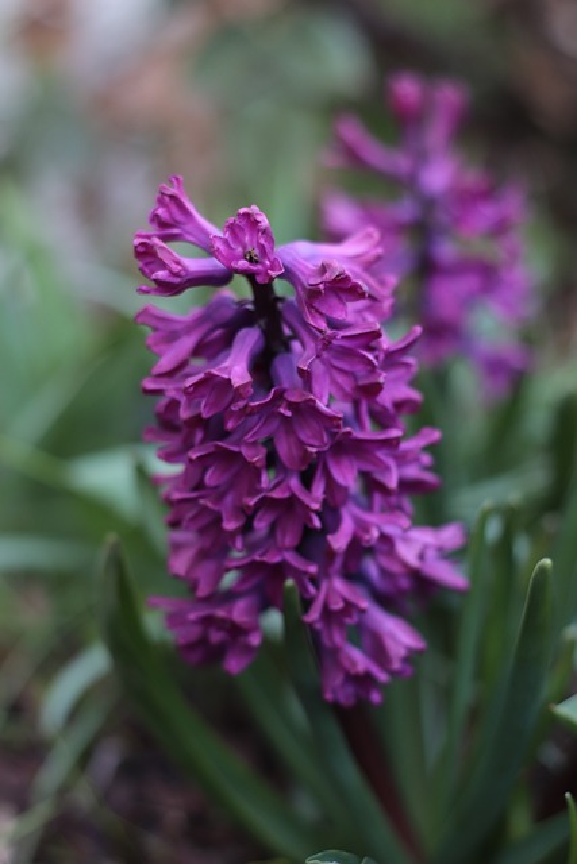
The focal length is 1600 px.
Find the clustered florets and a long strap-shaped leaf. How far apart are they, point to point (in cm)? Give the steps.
Clustered florets: at (289, 448), depth ≈ 34.5 cm
Long strap-shaped leaf: at (191, 726), depth ≈ 41.4 cm
Difference across the image ≈ 7.7 cm
Depth difference = 41.4 − 34.5 = 6.9 cm
Straight-line distance = √(difference across the image² + depth difference²) = √(7.7² + 6.9²) = 10.3 cm
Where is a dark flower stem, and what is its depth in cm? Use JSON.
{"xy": [377, 772], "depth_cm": 40.9}
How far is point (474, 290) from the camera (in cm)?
50.3
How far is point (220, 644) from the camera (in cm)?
38.8
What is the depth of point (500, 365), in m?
0.518
